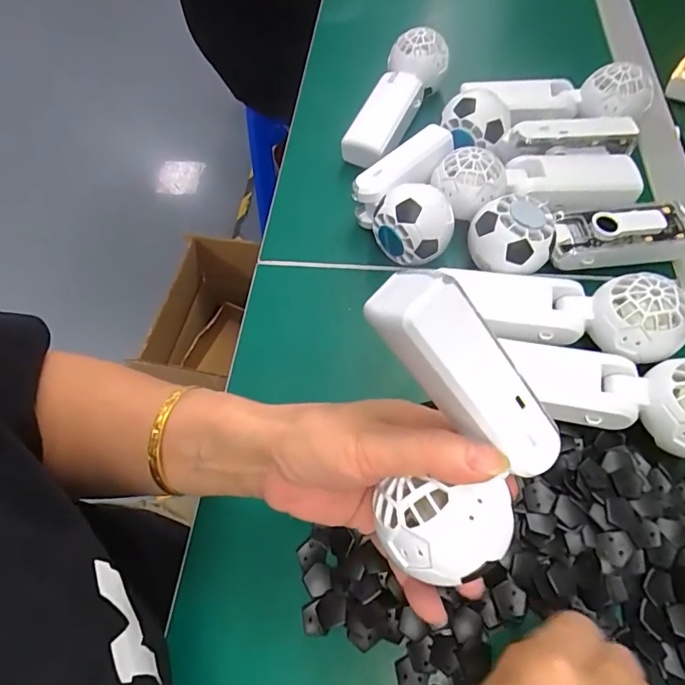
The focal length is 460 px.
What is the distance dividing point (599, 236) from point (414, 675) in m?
0.330

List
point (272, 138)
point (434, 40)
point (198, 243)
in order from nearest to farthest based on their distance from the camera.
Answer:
1. point (434, 40)
2. point (198, 243)
3. point (272, 138)

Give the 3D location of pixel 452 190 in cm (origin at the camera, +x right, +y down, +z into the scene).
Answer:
(9.1, -12.6, 38.5)

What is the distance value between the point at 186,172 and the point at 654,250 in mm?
1530

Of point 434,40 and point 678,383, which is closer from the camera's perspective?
point 678,383

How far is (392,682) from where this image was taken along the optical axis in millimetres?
258

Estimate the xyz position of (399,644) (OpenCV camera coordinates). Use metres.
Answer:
(0.032, 0.173, 0.266)

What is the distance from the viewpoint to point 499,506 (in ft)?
0.656

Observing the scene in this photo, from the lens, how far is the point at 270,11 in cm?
81.2

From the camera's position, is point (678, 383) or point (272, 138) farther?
point (272, 138)

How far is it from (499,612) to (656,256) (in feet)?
0.968

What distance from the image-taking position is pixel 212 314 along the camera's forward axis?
1101 mm

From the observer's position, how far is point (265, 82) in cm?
105.8

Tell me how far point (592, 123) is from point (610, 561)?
14.12 inches

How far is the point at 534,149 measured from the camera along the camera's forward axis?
405 mm

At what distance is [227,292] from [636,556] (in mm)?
938

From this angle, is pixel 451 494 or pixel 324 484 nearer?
pixel 451 494

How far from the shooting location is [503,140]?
0.411 metres

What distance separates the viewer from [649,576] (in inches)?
10.54

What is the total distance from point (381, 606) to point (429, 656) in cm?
3.7

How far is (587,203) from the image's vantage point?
398 millimetres

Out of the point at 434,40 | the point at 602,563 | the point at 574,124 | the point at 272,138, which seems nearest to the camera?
the point at 602,563

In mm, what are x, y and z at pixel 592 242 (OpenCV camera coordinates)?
(195, -78, 362)
